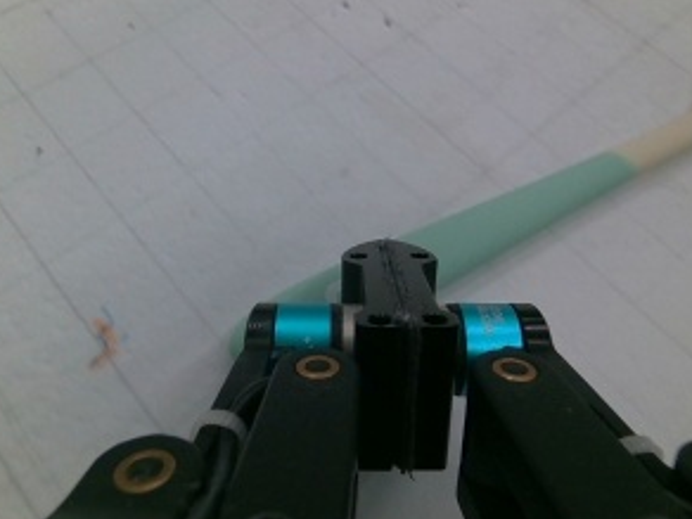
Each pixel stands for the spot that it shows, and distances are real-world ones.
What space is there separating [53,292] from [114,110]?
52 mm

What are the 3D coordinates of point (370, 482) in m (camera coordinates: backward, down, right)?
(-0.103, 0.045, 0.005)

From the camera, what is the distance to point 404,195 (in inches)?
5.20

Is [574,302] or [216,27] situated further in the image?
[216,27]

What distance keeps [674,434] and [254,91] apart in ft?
0.433

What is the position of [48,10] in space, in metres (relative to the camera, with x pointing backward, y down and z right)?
(-0.147, -0.073, -0.087)

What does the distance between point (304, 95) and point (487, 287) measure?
0.072 m

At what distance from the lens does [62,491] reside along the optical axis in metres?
0.097

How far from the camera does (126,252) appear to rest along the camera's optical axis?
11.8 centimetres

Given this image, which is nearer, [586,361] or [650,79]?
[586,361]

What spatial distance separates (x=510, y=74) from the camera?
15.3 cm

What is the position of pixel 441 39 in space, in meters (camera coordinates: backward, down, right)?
(-0.157, -0.067, 0.029)

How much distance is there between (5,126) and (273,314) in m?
0.102

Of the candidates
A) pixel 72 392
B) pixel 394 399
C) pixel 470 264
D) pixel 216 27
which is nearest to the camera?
pixel 394 399

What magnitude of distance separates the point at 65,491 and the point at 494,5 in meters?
0.176

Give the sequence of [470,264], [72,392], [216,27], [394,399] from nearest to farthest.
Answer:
[394,399]
[72,392]
[470,264]
[216,27]

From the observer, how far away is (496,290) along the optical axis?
0.403ft

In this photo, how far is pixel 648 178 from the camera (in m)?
0.142

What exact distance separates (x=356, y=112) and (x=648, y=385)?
3.87 inches

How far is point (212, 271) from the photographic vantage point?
0.389ft

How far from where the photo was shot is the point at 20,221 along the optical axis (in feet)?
0.390

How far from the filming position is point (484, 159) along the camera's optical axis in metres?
0.139
